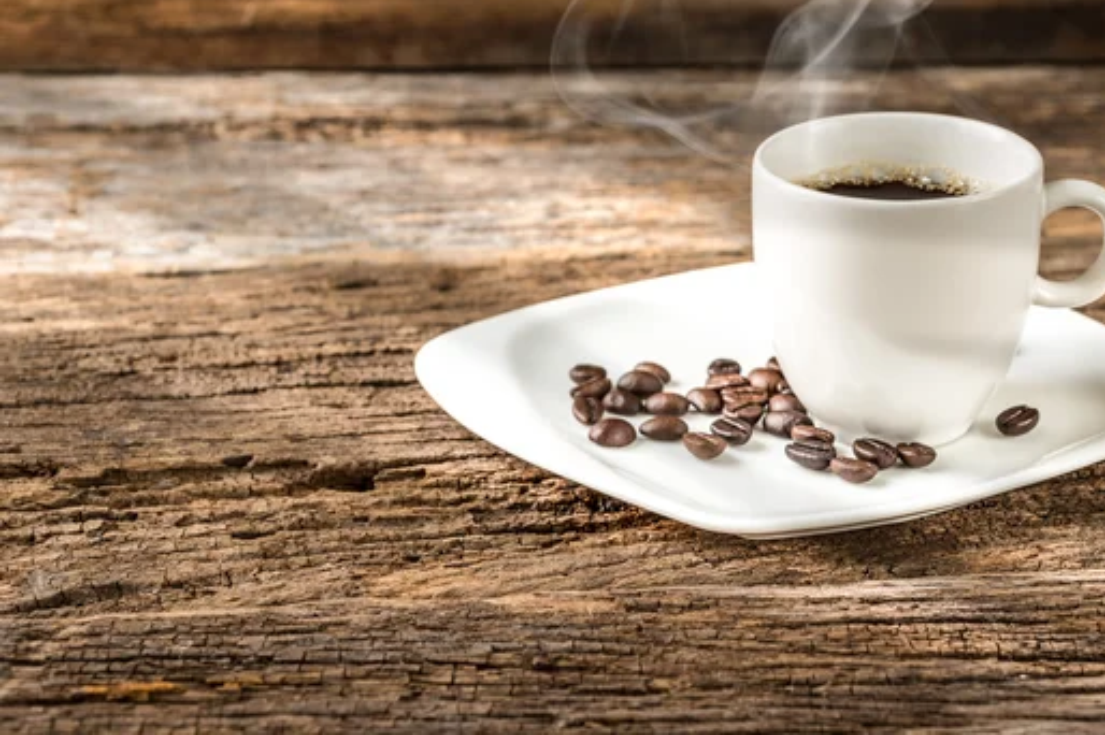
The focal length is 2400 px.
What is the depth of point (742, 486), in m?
0.557
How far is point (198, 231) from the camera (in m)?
0.749
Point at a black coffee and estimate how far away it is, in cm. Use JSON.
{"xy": [893, 188], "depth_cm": 60.7}
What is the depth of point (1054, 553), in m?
0.541
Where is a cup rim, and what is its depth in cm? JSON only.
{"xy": [901, 203], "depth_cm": 54.7}
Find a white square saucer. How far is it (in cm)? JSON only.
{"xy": [759, 478], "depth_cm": 56.1}
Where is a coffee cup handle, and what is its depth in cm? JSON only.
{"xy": [1103, 258], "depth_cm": 59.0}
